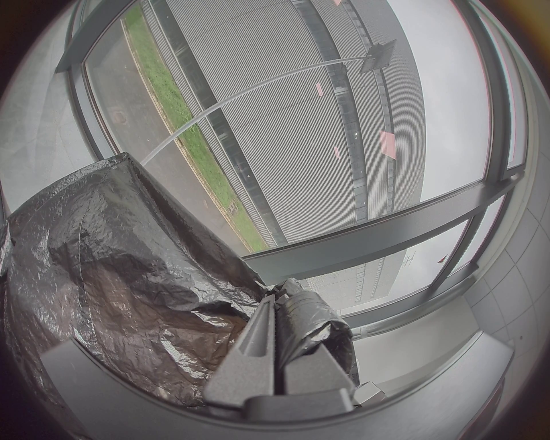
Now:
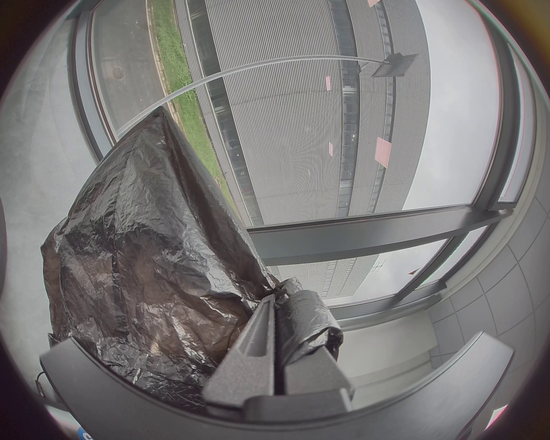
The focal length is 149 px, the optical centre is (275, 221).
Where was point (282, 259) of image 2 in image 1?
[310, 272]
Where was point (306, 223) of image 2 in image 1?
[330, 233]
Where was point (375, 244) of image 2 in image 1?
[399, 241]
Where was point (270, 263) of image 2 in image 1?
[303, 276]
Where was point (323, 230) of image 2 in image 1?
[347, 236]
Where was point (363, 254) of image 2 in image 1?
[389, 253]
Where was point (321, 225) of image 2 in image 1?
[344, 233]
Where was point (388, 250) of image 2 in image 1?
[412, 244]
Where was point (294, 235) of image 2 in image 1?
[321, 246]
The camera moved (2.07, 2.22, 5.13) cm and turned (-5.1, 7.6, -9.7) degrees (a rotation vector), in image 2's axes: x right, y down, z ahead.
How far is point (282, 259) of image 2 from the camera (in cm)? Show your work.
Same point in image 1: (310, 272)
Lens distortion: small
With the camera's turn undone = (310, 272) rotated by (5.1, -7.6, 9.7) degrees = (282, 260)
Disparity in y = 260 - 259 = 1 px, too small to triangulate
Depth ≈ 57.1 cm
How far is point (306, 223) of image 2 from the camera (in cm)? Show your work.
Same point in image 1: (330, 233)
Lens distortion: small
With the camera's turn undone = (330, 233) rotated by (5.1, -7.6, 9.7) degrees = (307, 227)
Disparity in y = 227 - 223 = 4 px, too small to triangulate
Depth ≈ 66.7 cm
